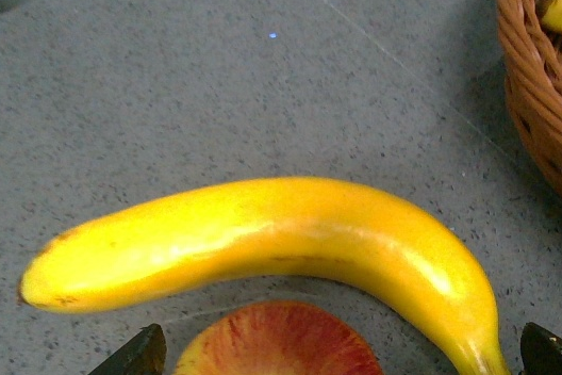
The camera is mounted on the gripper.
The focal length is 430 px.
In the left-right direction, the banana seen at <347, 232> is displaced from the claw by 1.0 centimetres to the right.
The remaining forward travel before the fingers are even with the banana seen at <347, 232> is 5.7 centimetres.
